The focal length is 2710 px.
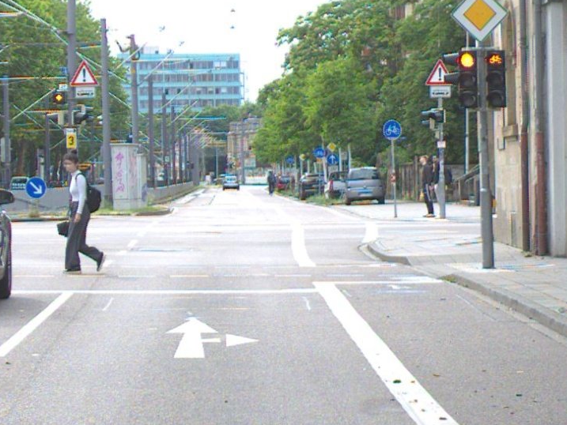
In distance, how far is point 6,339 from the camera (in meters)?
23.3

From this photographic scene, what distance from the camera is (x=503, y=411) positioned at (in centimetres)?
1691

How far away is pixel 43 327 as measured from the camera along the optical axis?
24684mm

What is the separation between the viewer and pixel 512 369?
20215 millimetres

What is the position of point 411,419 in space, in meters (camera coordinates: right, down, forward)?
(0.78, 1.25, 16.45)

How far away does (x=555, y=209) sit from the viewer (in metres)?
41.3

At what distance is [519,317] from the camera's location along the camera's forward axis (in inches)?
1020

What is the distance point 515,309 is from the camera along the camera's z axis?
27.1 meters

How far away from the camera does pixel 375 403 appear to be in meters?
17.5

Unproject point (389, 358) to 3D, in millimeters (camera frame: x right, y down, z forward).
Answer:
(835, 1141, 21356)

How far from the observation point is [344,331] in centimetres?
2445
